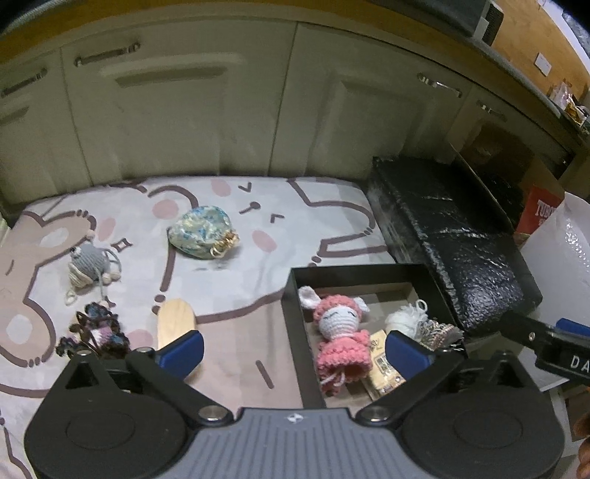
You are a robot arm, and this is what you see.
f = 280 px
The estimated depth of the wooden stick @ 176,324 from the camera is 11.2 inches.
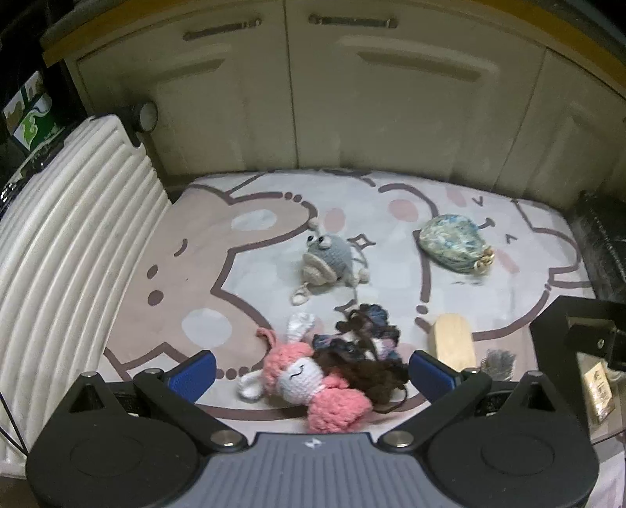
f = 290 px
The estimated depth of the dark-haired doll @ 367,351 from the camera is 9.6 inches.
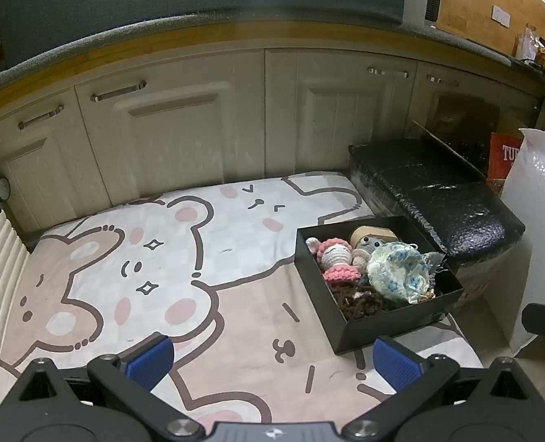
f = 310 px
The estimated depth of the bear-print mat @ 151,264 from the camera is 19.2 inches.
